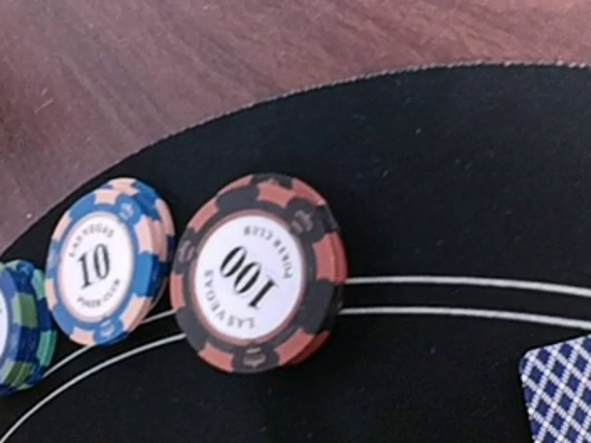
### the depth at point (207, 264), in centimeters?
Roughly 12.2cm.

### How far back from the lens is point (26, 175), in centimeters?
18.1cm, roughly.

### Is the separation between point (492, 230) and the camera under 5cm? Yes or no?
No.

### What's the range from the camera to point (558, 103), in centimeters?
It's roughly 10.5cm from the lens.

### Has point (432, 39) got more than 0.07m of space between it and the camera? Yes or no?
Yes.

